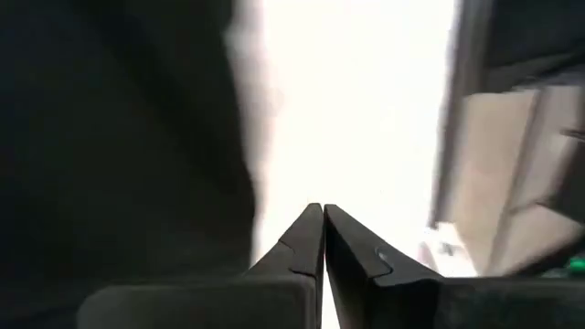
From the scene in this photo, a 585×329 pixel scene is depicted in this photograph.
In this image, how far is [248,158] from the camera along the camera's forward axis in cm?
13.1

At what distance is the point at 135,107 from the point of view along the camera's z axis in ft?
0.338

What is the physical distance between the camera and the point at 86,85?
9.4 centimetres

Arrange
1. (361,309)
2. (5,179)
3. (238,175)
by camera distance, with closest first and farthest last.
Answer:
(361,309)
(5,179)
(238,175)

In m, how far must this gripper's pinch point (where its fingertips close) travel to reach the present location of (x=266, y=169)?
0.041

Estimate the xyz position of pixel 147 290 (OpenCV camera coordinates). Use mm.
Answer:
(-17, 15, 35)

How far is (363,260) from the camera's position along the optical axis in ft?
0.212

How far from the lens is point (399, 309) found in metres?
0.045

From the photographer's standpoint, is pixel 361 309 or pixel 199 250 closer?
pixel 361 309

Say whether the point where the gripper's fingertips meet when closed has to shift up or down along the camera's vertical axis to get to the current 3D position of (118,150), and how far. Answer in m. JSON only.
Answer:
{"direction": "up", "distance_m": 0.025}

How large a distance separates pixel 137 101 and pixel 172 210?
47 mm

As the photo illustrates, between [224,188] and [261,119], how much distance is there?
0.115ft

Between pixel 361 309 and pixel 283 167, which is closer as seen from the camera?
pixel 361 309

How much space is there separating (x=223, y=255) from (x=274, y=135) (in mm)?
65

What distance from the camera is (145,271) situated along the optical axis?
13.0 centimetres

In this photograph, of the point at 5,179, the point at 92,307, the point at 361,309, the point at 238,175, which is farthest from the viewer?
the point at 238,175

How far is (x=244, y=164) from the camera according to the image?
0.131 m

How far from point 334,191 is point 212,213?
0.215ft

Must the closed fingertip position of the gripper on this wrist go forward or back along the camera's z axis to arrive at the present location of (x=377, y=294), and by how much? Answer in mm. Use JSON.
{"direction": "back", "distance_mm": 56}

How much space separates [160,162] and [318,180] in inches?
3.00

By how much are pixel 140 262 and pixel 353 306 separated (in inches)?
3.92

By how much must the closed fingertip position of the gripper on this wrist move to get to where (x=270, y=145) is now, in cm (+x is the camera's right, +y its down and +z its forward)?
(-2.1, -2.9, 2.3)

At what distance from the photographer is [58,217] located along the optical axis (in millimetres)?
105

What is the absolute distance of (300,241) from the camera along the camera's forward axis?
0.243 ft

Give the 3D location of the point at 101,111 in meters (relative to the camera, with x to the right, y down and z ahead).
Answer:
(-0.065, -0.019, 0.099)

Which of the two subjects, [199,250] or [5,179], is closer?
[5,179]

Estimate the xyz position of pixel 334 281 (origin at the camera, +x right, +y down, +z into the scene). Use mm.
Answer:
(12, 34, 88)
